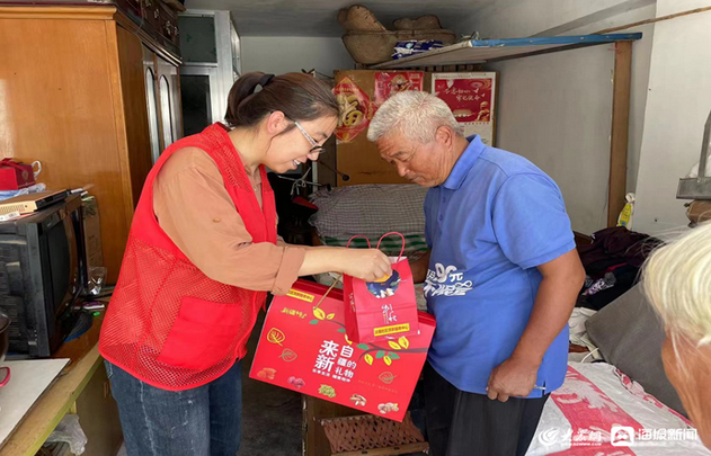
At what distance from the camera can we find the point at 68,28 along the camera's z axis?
214 centimetres

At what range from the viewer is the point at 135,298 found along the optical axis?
1.32 metres

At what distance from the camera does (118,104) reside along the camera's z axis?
7.40 feet

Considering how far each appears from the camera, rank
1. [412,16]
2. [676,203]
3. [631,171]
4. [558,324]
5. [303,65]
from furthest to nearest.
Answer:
[303,65]
[412,16]
[631,171]
[676,203]
[558,324]

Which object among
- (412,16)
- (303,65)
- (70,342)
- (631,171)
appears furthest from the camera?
(303,65)

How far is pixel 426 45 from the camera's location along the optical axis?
4748 millimetres

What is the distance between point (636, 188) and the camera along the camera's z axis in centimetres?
289

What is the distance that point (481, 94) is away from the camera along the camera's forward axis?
4973 mm

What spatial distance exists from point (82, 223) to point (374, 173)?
11.9 ft

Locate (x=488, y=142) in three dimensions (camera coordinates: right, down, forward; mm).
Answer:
(1338, -862, 5040)

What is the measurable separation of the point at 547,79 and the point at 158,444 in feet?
12.3

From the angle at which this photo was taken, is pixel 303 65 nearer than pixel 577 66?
No

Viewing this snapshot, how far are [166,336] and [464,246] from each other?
33.3 inches

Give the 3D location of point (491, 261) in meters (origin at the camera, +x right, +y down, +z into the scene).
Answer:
(0.38, 0.10, 1.41)

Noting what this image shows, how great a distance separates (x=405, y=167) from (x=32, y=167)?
1711 millimetres

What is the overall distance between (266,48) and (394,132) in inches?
215

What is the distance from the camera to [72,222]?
1.96m

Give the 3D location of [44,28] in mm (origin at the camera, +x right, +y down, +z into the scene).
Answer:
(-1328, -852, 2132)

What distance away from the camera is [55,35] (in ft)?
7.03

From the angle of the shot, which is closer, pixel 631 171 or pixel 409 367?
pixel 409 367

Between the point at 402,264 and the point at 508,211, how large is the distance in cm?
32

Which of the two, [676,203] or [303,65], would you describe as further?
[303,65]

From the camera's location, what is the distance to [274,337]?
5.13 ft
